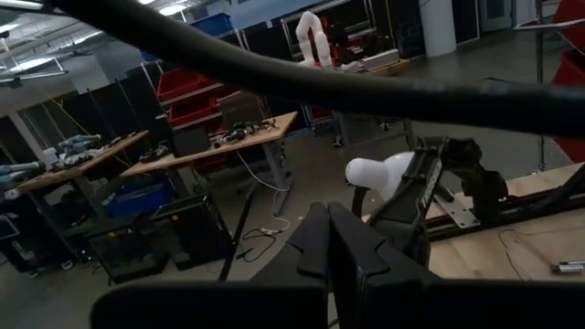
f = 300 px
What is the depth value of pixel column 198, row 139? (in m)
2.81 meters
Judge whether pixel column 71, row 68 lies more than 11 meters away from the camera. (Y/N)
N
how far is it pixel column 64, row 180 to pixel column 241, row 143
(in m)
1.93 meters
